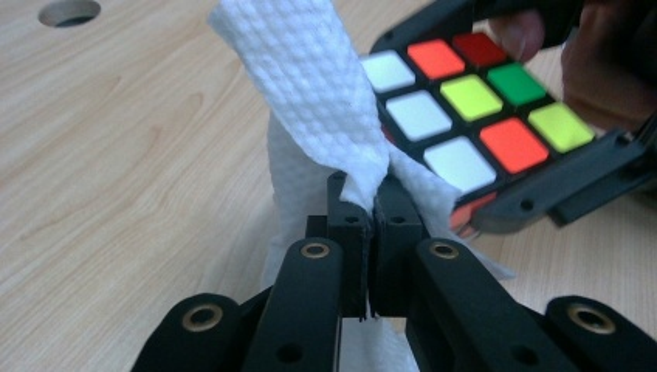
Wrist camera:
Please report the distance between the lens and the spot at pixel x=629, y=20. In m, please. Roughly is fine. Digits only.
0.13

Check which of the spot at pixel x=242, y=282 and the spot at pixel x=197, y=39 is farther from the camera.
spot at pixel x=197, y=39

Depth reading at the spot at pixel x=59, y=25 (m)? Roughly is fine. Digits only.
0.31

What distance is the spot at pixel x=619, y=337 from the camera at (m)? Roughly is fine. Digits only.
0.05

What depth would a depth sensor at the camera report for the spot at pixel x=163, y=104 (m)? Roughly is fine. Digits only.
0.24

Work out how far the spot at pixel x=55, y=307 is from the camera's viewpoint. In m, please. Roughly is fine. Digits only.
0.16

